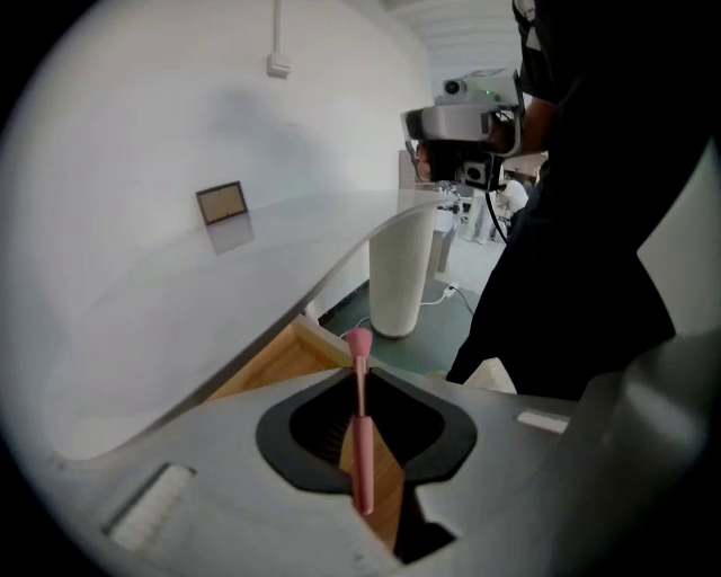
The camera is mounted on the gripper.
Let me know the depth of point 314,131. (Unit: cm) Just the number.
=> 60.7
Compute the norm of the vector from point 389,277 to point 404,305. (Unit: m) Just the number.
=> 0.195
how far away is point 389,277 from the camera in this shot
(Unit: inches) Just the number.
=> 30.8
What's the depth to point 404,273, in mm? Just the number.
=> 757
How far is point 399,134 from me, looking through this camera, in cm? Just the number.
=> 107.6
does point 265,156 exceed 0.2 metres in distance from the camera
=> Yes
